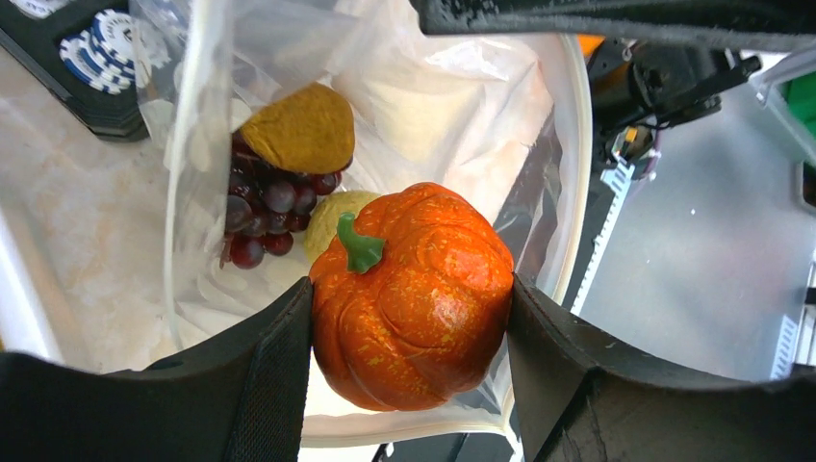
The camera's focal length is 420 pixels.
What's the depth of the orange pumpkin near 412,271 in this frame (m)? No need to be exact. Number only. 0.12
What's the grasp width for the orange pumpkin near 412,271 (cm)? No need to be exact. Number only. 6
